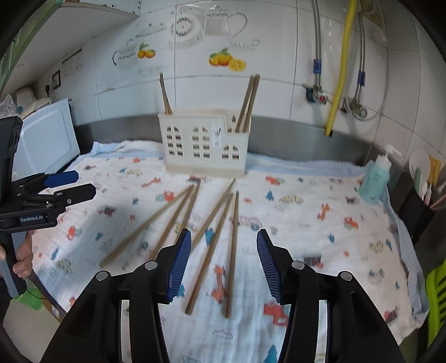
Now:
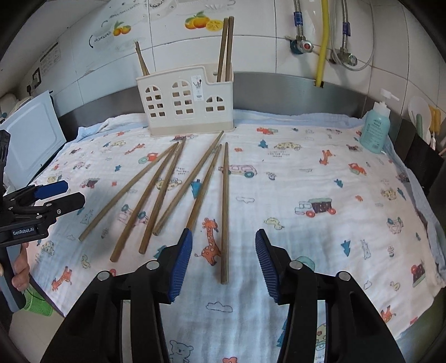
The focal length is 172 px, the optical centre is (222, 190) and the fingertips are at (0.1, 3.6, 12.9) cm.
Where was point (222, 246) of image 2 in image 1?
[228, 288]
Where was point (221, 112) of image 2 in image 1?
[235, 161]
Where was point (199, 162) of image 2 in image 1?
[213, 211]
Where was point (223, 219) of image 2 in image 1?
[230, 266]
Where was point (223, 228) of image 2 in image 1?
[230, 273]
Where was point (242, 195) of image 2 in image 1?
[247, 247]
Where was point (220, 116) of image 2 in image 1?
[234, 164]
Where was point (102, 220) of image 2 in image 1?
[122, 252]
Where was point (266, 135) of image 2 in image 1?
[273, 185]
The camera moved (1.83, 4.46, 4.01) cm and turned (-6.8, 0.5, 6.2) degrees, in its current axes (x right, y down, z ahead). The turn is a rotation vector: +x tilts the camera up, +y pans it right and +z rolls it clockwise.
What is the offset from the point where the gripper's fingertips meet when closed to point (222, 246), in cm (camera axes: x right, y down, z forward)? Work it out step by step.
Same point in image 1: (228, 288)
Lens distortion: too large to triangulate
Depth ≈ 16.3 cm
Right of the camera ≈ 0.0 cm
Down from the camera ≈ 5.5 cm
From the fingertips = (right, down, depth) − fingertips = (0.0, 5.5, 16.3) − (0.1, 3.6, 12.9) = (-0.1, 1.9, 3.4) cm
Would the fingertips close on that exact spot? no
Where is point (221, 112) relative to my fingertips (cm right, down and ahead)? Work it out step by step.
Same point in image 1: (235, 161)
Lens distortion: too large to triangulate
Depth ≈ 31.6 cm
Right of the camera ≈ -0.3 cm
Down from the camera ≈ -15.2 cm
From the fingertips = (right, down, depth) − fingertips = (-0.3, -15.2, 31.6) − (0.1, 3.6, 12.9) = (-0.4, -18.8, 18.7) cm
Would the fingertips close on that exact spot? no
